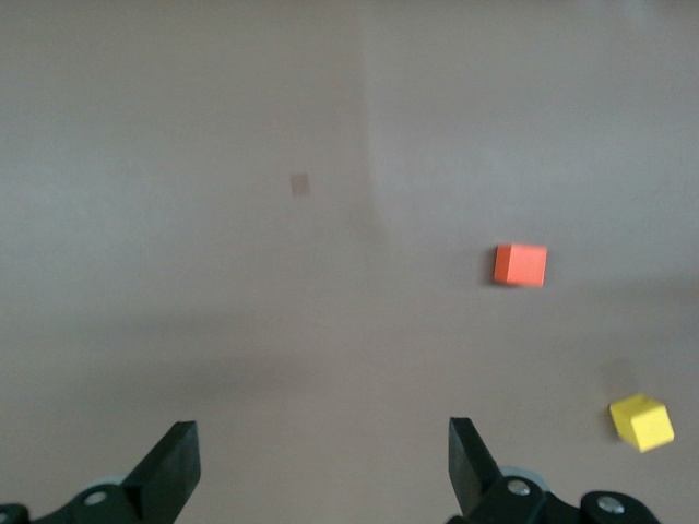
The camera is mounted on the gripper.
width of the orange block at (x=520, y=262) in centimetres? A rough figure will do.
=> 6
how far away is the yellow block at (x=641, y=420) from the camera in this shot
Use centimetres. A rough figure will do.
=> 57
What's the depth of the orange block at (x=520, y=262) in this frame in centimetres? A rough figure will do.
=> 55
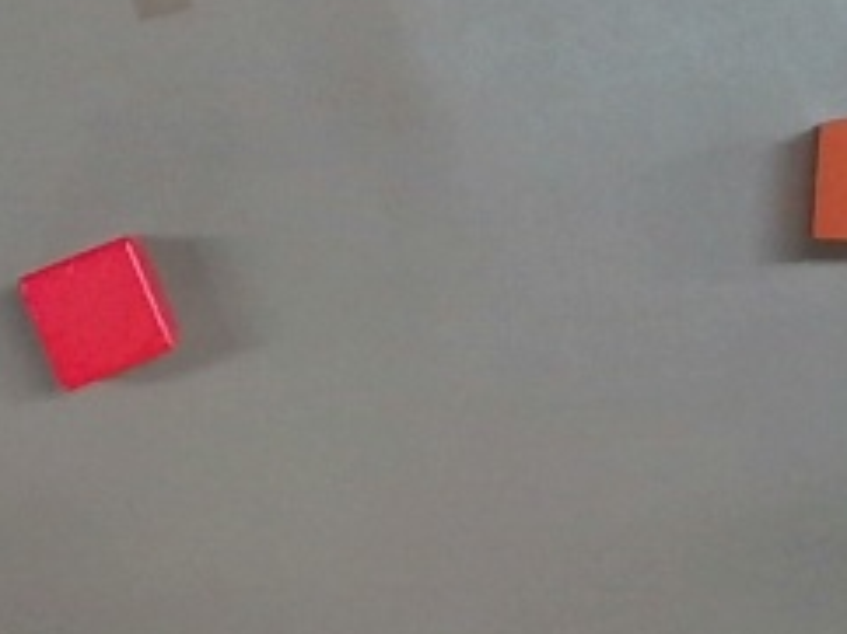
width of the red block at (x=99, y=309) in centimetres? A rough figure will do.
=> 5
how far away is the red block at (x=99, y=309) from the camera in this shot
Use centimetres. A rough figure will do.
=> 53
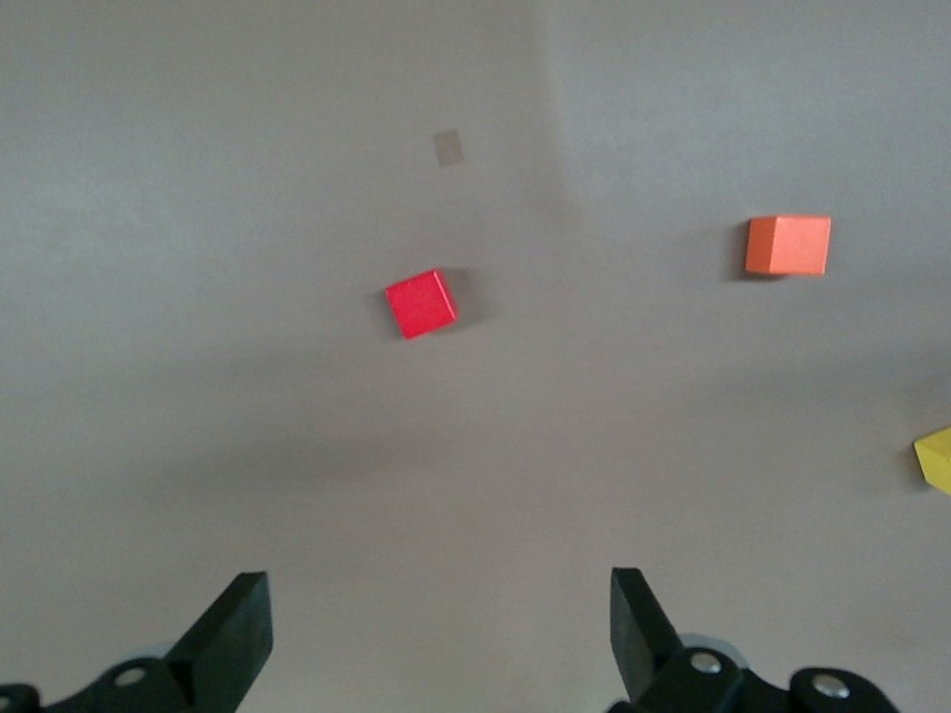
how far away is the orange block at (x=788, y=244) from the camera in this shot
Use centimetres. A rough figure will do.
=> 49
